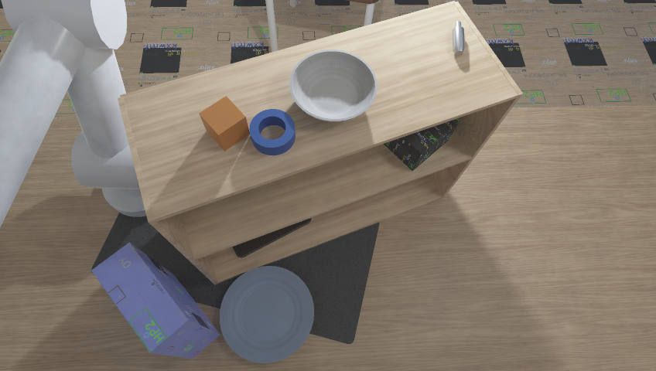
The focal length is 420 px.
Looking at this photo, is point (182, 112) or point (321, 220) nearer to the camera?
point (182, 112)

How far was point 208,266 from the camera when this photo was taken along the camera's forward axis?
73.6cm

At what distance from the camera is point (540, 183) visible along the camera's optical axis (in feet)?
2.949

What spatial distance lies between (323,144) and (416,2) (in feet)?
6.161

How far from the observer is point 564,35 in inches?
81.19

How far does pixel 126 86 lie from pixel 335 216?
142.7 centimetres

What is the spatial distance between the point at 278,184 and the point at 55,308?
47.5 centimetres

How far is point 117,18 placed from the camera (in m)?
0.609

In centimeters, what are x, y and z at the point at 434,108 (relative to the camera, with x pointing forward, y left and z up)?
(53.7, -13.6, 9.8)

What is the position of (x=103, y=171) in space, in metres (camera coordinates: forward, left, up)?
(0.707, 0.377, 0.024)

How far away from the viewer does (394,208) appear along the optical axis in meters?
0.852

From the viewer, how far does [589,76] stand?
196.3 centimetres

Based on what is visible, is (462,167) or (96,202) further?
(96,202)

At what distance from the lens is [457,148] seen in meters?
0.715

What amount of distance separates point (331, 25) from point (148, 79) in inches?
34.57

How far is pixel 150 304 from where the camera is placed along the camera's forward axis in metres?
0.557

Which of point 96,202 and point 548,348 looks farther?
point 96,202
